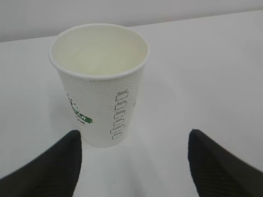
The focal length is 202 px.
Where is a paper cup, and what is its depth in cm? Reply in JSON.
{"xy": [100, 82], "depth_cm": 14.7}
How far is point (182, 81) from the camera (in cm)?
33.4
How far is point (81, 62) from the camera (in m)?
0.215
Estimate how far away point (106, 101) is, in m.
0.167
